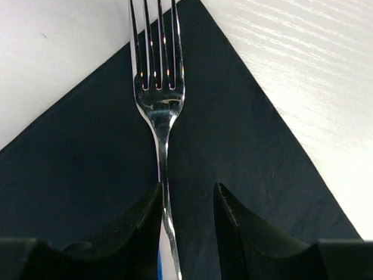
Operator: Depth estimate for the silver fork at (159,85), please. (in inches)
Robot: I'd say 6.2 inches.
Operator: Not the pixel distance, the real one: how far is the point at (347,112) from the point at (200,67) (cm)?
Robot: About 8.8 centimeters.
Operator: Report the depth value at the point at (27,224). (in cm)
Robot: Looks like 17.5 centimeters.
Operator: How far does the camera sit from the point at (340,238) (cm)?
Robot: Somewhere near 18.4 centimeters.
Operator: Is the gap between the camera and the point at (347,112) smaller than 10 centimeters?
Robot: No
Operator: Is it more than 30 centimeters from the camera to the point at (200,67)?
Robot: No
